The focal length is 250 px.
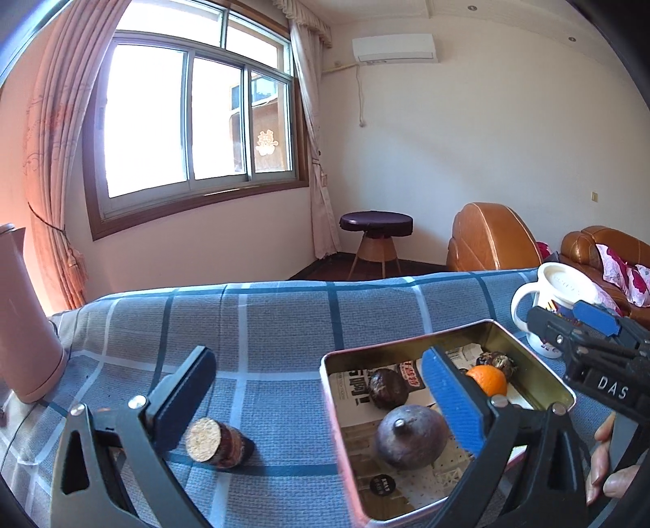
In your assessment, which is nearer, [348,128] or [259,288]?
[259,288]

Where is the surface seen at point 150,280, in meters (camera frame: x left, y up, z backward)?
(0.812, -0.012, -1.015)

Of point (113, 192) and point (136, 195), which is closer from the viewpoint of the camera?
point (113, 192)

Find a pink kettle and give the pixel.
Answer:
[24, 324]

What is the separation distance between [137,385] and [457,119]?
259.1 centimetres

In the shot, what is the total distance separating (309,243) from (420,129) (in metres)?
1.55

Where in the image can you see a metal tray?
(527, 357)

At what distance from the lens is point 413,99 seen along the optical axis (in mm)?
1740

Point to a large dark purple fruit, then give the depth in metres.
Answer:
(409, 436), 0.125 metres

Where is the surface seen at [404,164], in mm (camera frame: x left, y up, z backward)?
(-812, 1066, -2057)

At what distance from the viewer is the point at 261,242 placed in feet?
5.76

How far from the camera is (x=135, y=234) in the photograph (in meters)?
0.91

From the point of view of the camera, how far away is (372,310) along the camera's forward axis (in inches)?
10.83

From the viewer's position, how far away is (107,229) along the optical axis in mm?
760

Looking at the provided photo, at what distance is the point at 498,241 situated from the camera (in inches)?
35.49

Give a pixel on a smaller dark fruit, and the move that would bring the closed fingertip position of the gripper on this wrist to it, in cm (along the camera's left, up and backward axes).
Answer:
(388, 388), offset (-5.9, -5.7, -5.7)

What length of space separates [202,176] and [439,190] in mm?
1969

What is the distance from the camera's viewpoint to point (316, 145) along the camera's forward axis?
2.05 metres

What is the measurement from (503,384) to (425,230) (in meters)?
2.32

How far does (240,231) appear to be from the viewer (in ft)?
5.08

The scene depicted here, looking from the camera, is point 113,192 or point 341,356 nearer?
point 341,356
